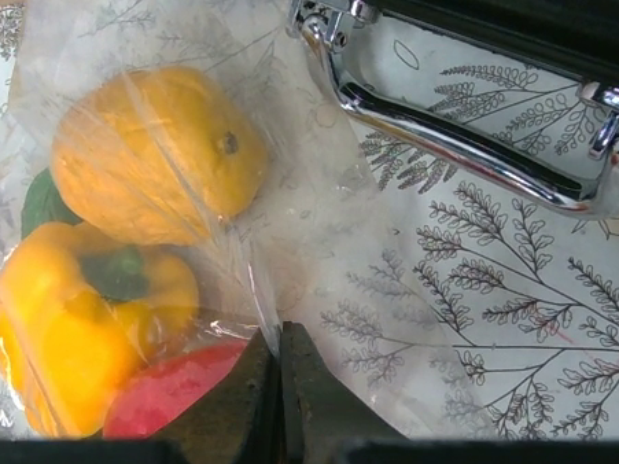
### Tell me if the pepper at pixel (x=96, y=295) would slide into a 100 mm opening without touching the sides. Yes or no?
yes

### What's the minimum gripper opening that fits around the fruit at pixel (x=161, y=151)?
59 mm

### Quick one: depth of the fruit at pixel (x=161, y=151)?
174 mm

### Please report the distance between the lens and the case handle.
158 mm

